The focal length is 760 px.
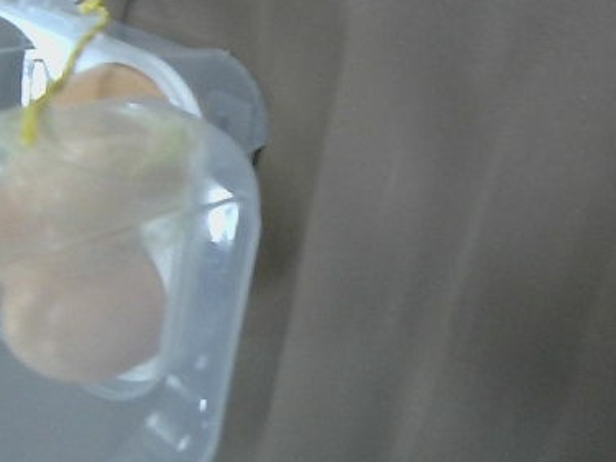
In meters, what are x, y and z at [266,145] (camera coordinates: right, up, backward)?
(-0.012, 0.025, -0.222)

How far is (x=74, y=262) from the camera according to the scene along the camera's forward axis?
0.205 metres

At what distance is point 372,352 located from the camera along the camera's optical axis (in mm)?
225

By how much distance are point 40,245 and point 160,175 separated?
0.136ft

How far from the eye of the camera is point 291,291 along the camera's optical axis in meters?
0.233

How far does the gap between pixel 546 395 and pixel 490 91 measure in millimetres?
83

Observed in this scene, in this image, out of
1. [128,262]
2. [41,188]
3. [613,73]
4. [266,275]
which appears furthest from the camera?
[266,275]

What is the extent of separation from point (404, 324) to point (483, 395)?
2.9 cm

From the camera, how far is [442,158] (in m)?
0.196

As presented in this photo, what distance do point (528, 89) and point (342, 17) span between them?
0.053m

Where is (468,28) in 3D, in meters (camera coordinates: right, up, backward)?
(0.040, 0.050, -0.183)

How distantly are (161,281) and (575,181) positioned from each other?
4.47 inches

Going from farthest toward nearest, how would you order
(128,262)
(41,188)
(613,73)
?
(128,262)
(41,188)
(613,73)

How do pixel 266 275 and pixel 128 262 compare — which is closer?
pixel 128 262

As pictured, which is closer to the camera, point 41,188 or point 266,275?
point 41,188

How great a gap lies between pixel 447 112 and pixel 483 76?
13 mm

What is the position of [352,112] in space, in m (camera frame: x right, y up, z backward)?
(0.012, 0.032, -0.206)

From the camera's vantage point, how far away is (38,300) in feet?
0.668

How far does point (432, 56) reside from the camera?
0.622 ft

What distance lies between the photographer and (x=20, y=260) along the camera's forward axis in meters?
0.210

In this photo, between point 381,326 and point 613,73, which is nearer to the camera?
point 613,73

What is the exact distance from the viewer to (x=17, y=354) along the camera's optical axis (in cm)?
21.0

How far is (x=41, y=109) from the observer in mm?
194
